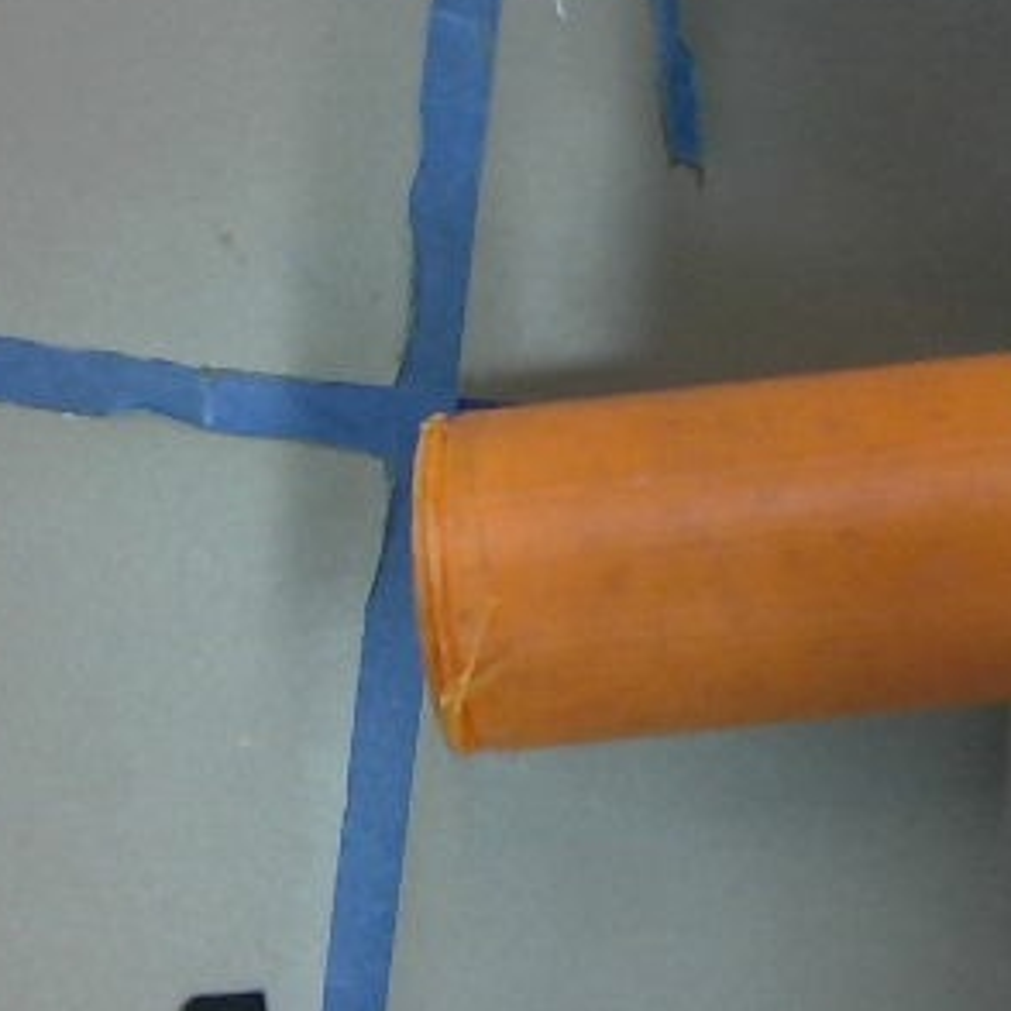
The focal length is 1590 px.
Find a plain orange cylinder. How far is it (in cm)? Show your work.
Location: (751, 551)
Edge pixels: (732, 382), (765, 724)
Span in pixels = sqrt((765 - 732)^2 + (724 - 382)^2) = 344 px
True span ≈ 4.4 cm
Depth = focal length * true span / span in pixels = 1590 * 4.4 / 344 = 20.3 cm
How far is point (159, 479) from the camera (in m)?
0.237
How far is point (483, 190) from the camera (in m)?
0.230
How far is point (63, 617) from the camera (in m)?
0.240
